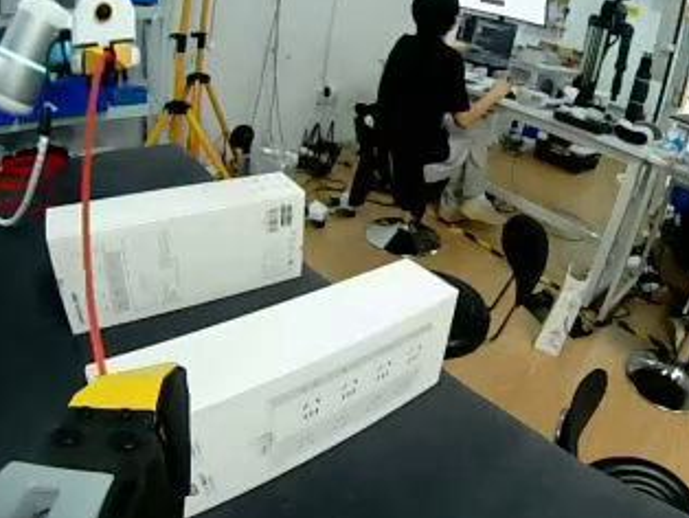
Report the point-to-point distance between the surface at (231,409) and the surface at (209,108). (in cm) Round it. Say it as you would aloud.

two hundred fifty-five centimetres

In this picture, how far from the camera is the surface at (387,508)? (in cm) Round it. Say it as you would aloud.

thirty-one centimetres

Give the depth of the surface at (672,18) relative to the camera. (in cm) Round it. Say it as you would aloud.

three hundred ninety-two centimetres

